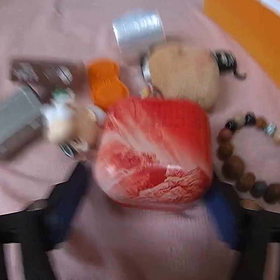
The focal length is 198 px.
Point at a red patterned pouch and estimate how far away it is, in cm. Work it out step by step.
Location: (153, 151)
Edge pixels: (96, 150), (211, 157)
Size in the image = √((211 − 96)² + (157 − 150)²) = 115 px
Real size ≈ 5.1 cm
Depth = focal length × real size / size in the image = 198 × 5.1 / 115 = 8.8 cm
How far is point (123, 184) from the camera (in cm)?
7.9
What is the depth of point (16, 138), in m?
0.116
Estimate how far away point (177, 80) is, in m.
0.128
